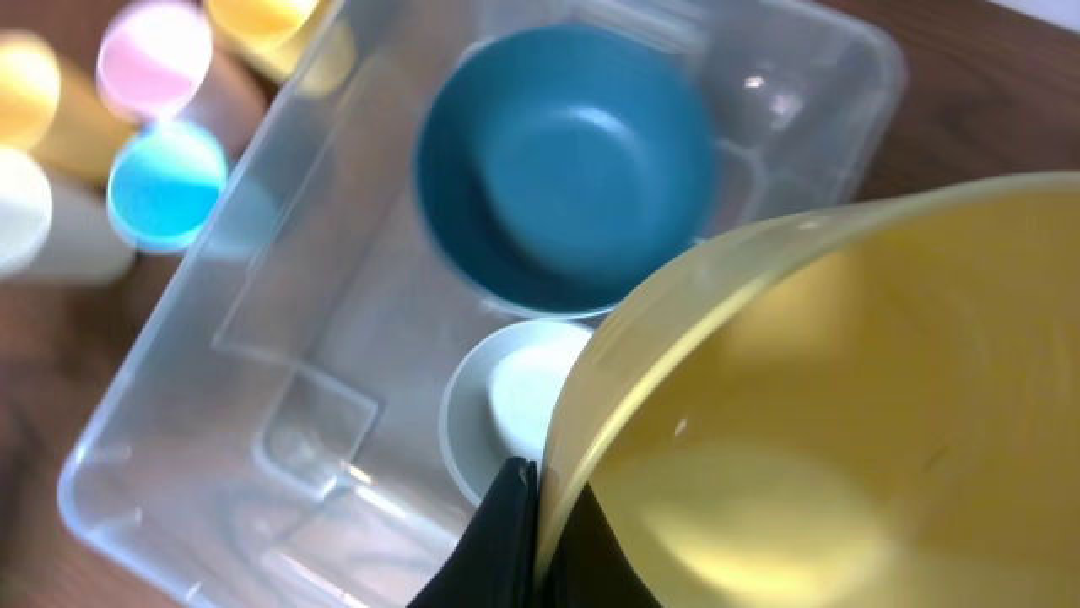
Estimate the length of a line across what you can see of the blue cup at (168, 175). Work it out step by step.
True span ≈ 8.2 cm
Edge pixels: (130, 242), (197, 126)
Span in pixels = √((197 − 130)² + (242 − 126)²) = 134 px
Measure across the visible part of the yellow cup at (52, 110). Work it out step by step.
True span ≈ 6.5 cm
Edge pixels: (32, 153), (73, 66)
Span in pixels = √((73 − 32)² + (153 − 66)²) = 96 px
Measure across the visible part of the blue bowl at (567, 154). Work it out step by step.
True span ≈ 15.9 cm
Edge pixels: (449, 256), (679, 71)
Span in pixels = √((679 − 449)² + (256 − 71)²) = 295 px
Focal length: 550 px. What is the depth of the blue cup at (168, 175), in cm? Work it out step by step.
Distance from the camera = focal length × true span / span in pixels = 550 × 8.2 / 134 = 33.7 cm
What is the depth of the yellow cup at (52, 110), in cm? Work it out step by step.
Distance from the camera = focal length × true span / span in pixels = 550 × 6.5 / 96 = 37.2 cm
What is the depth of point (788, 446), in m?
0.130
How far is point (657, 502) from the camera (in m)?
0.130
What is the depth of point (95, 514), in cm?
29.5
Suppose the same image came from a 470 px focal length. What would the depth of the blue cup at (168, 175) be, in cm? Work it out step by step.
Distance from the camera = focal length × true span / span in pixels = 470 × 8.2 / 134 = 28.8 cm
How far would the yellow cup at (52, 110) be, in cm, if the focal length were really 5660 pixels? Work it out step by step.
Distance from the camera = focal length × true span / span in pixels = 5660 × 6.5 / 96 = 383.2 cm
